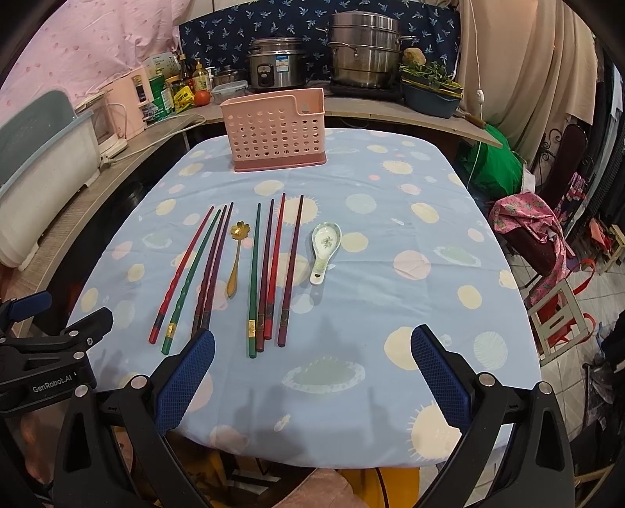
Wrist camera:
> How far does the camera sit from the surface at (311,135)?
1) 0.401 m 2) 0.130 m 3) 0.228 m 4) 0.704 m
1
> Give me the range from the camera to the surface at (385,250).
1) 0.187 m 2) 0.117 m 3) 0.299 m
3
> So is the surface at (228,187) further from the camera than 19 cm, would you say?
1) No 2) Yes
2
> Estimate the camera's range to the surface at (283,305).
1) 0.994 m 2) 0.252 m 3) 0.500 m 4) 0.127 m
2
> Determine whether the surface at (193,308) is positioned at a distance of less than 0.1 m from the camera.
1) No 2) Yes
1
